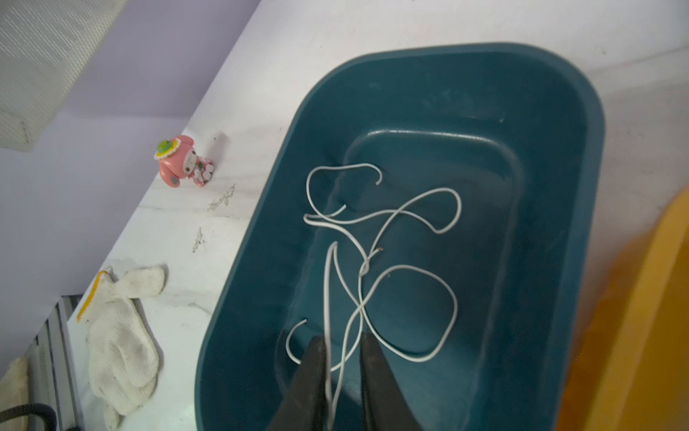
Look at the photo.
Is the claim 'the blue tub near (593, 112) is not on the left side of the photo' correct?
Yes
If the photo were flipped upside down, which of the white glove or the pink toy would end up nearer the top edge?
The white glove
